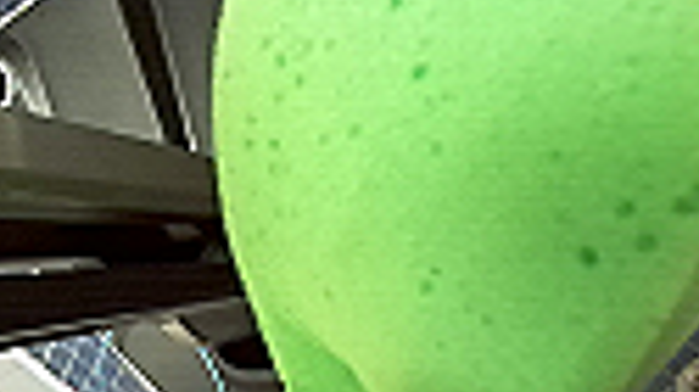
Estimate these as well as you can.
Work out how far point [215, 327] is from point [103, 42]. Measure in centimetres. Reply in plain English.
It's about 29.5 centimeters.
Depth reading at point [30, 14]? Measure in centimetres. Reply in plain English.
Maybe 49.8 centimeters.
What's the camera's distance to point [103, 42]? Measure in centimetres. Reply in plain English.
Point [103, 42] sits about 47.4 centimeters away.
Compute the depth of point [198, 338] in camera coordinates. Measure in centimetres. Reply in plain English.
Point [198, 338] sits about 38.0 centimeters away.
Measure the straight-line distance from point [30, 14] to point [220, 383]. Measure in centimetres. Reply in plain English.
Just about 41.0 centimeters.
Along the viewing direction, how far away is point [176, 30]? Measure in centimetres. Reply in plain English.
48.7 centimeters or so.
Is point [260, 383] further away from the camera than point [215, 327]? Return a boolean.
true
